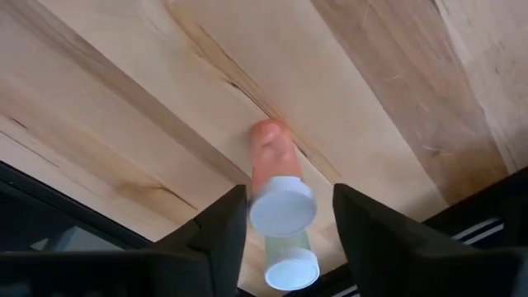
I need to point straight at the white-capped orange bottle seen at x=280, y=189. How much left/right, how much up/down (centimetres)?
0.6cm left, then 0.7cm up
